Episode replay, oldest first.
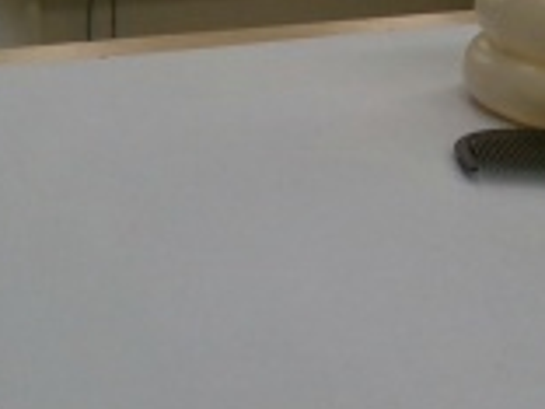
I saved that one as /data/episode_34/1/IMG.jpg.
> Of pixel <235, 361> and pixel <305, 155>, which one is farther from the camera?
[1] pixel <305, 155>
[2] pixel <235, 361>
[1] pixel <305, 155>
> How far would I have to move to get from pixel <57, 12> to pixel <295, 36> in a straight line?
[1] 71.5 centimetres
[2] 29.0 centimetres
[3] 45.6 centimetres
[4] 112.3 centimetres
[4] 112.3 centimetres
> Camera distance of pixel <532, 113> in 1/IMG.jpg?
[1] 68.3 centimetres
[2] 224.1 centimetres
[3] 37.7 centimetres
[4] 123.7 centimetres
[3] 37.7 centimetres
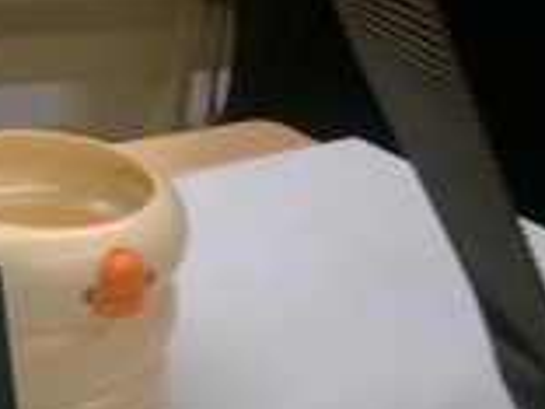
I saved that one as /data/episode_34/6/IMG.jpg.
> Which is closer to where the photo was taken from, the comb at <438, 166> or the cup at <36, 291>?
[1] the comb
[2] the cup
[1] the comb
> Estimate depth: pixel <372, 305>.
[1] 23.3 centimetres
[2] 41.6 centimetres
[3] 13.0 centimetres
[2] 41.6 centimetres
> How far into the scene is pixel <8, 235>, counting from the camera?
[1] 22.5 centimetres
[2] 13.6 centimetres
[1] 22.5 centimetres
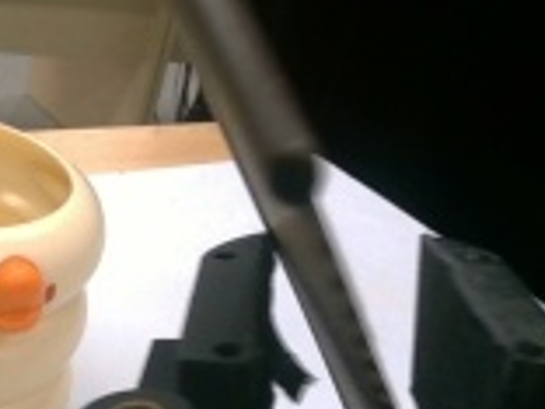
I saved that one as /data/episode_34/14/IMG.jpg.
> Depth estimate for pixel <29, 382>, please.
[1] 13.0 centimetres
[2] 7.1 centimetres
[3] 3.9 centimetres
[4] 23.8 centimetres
[4] 23.8 centimetres
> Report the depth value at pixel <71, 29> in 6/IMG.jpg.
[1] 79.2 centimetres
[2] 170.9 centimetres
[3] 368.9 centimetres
[2] 170.9 centimetres
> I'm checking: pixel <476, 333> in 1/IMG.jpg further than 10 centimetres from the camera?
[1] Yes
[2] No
[1] Yes
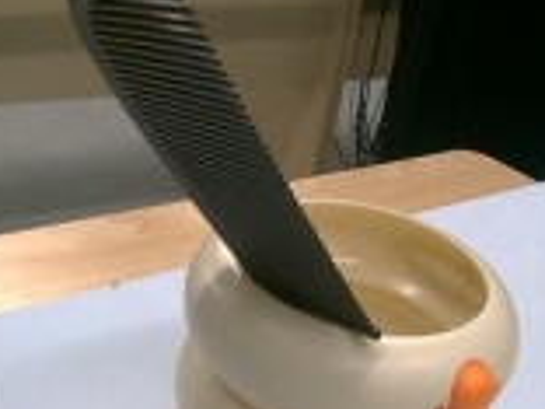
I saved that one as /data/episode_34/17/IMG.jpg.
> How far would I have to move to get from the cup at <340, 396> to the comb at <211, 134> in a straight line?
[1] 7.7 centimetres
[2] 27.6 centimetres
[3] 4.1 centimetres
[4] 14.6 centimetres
[1] 7.7 centimetres
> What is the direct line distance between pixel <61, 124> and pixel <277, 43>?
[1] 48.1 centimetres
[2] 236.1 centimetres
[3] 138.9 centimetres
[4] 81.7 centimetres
[4] 81.7 centimetres
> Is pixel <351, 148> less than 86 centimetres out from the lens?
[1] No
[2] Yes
[1] No
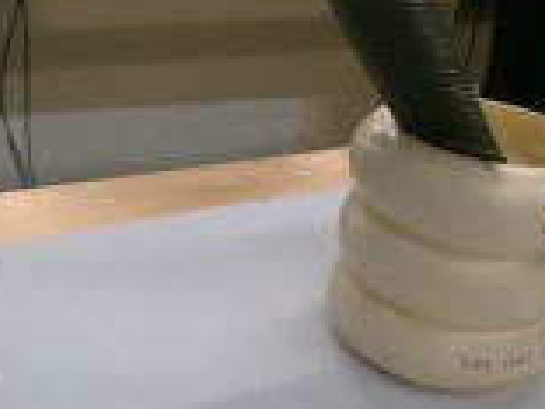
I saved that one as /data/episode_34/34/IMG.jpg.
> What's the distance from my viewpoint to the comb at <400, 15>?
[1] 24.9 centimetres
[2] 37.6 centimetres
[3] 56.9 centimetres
[1] 24.9 centimetres
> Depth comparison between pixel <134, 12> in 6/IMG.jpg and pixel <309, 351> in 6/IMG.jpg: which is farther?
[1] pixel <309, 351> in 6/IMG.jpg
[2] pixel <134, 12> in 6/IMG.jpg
[2] pixel <134, 12> in 6/IMG.jpg
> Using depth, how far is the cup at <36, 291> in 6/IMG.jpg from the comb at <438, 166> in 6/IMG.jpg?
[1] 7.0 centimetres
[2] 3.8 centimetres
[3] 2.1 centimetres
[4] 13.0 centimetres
[4] 13.0 centimetres
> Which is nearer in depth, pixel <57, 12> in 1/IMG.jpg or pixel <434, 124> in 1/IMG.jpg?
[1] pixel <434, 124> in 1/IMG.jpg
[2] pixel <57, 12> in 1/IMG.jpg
[1] pixel <434, 124> in 1/IMG.jpg
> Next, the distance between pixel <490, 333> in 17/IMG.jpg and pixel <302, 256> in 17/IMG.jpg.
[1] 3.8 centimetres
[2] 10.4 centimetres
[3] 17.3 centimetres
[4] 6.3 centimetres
[4] 6.3 centimetres
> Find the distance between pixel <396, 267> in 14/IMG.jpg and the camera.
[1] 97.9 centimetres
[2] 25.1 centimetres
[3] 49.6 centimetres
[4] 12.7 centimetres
[3] 49.6 centimetres
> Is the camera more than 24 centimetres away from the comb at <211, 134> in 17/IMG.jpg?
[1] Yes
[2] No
[2] No
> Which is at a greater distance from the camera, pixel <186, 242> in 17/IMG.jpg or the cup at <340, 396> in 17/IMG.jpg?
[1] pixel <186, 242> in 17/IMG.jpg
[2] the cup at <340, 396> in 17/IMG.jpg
[1] pixel <186, 242> in 17/IMG.jpg
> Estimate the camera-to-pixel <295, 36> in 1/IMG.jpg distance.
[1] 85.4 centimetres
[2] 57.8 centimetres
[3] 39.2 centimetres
[2] 57.8 centimetres
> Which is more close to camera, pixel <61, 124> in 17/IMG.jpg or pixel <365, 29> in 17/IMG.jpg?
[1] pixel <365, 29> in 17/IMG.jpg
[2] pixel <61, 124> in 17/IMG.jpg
[1] pixel <365, 29> in 17/IMG.jpg
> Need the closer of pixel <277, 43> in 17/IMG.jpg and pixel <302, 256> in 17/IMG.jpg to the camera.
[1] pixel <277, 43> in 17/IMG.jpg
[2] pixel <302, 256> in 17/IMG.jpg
[2] pixel <302, 256> in 17/IMG.jpg
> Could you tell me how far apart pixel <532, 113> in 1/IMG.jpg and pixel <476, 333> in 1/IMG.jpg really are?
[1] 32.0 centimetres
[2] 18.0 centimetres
[2] 18.0 centimetres
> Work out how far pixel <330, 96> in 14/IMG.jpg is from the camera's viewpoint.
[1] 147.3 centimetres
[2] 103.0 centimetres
[1] 147.3 centimetres
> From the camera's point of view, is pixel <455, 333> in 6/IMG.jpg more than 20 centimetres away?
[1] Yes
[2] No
[1] Yes
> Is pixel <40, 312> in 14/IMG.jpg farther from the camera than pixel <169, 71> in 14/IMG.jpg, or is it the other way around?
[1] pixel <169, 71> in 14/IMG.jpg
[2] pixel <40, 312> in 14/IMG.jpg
[1] pixel <169, 71> in 14/IMG.jpg
